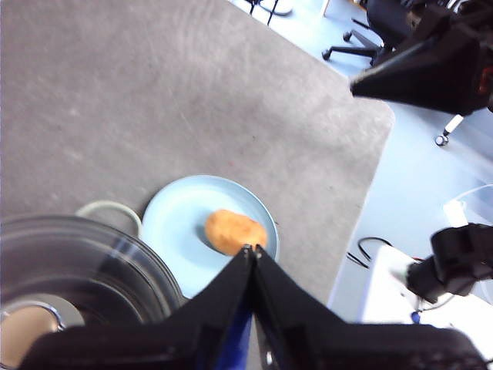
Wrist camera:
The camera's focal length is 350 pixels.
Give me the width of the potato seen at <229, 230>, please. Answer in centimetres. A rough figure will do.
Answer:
Best guess: 6 cm.
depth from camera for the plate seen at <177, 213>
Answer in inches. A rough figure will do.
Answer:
Around 20 in.
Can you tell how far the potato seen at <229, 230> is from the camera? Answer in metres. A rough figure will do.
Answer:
I'd say 0.46 m.
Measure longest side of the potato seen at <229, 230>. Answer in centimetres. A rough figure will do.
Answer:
About 9 cm, I think.
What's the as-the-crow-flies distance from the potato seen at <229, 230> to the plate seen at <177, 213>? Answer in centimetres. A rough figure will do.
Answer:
My estimate is 9 cm.
